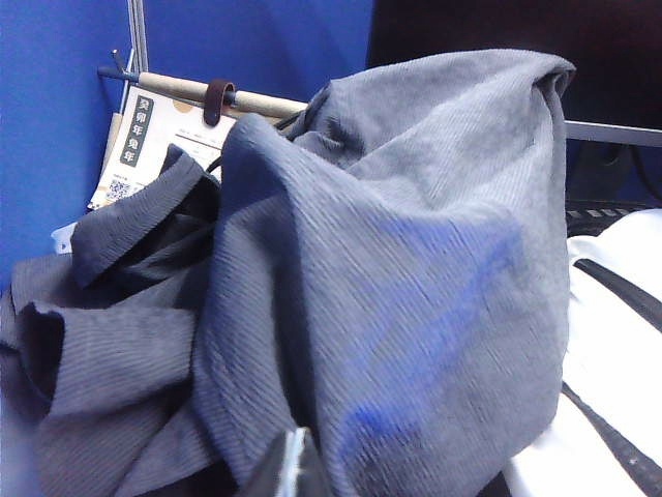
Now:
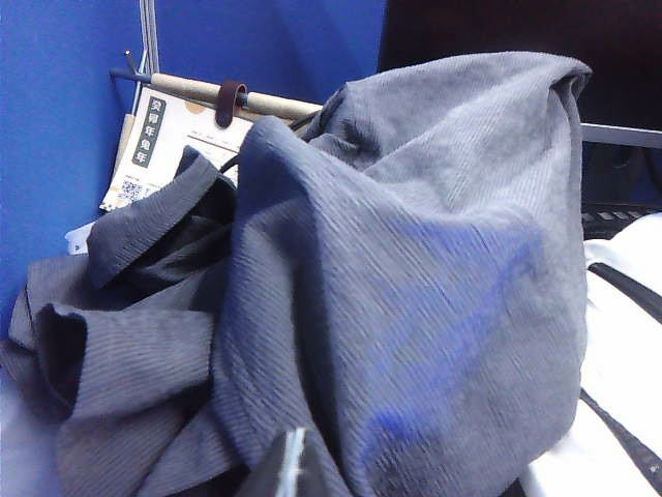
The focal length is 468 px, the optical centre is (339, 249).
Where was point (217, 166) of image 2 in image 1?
[204, 164]
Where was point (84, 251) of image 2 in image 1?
[69, 250]
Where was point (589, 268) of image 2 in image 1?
[574, 264]
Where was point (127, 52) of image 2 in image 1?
[115, 51]
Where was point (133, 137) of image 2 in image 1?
[121, 136]
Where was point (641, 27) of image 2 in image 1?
[628, 25]
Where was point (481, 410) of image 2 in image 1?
[460, 404]
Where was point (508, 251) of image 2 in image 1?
[486, 246]
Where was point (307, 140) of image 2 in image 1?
[292, 138]
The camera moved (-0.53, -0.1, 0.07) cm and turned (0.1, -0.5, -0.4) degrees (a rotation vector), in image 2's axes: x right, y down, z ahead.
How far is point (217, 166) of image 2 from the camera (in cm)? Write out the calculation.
Match in image 1: (204, 164)
Lens distortion: small
Without the rotation = (204, 164) rotated by (-0.1, 0.5, 0.4) degrees = (209, 164)
Shift in x = 209 − 217 = -8 px, too small to triangulate
Estimated depth ≈ 39.7 cm
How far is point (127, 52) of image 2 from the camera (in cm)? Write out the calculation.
Match in image 1: (115, 51)
Lens distortion: small
Without the rotation = (115, 51) rotated by (-0.1, 0.5, 0.4) degrees = (122, 51)
Shift in x = 122 − 127 = -5 px, too small to triangulate
Estimated depth ≈ 45.0 cm
